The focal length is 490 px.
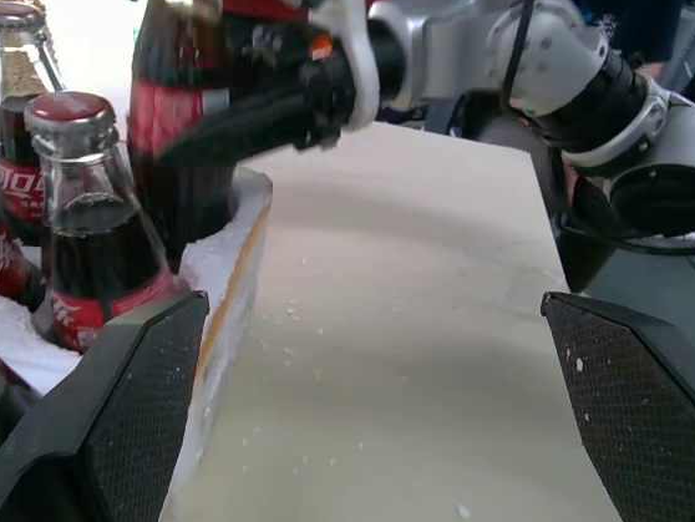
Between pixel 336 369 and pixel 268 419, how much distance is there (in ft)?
0.191

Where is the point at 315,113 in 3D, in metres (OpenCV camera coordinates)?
(-0.015, -0.069, 0.233)

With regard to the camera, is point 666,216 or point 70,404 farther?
point 666,216

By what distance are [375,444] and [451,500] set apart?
0.050 metres

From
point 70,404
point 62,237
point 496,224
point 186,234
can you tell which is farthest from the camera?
point 496,224

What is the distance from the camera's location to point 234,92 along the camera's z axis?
22.2 centimetres

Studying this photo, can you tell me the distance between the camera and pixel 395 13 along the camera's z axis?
0.257 metres

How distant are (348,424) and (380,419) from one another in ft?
0.067

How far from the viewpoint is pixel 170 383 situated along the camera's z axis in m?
0.081

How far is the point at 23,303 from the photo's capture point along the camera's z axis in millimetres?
224

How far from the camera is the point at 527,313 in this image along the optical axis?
1.304 ft

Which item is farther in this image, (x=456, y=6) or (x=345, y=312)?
(x=345, y=312)

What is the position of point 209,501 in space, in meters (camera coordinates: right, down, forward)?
(-0.069, 0.121, 0.243)

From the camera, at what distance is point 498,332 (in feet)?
1.229

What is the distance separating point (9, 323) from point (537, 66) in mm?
285

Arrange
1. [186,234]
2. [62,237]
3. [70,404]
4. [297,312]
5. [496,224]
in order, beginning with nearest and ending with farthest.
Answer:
[70,404] → [62,237] → [186,234] → [297,312] → [496,224]

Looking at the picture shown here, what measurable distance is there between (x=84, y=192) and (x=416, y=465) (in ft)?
0.723

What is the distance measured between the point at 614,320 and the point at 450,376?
0.262m

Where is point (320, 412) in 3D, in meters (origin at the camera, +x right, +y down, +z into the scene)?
(-0.016, 0.092, 0.295)

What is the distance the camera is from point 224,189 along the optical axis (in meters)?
0.250

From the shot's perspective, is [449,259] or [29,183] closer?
[29,183]

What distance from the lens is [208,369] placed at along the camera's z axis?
225 millimetres

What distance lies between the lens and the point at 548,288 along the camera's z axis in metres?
0.429
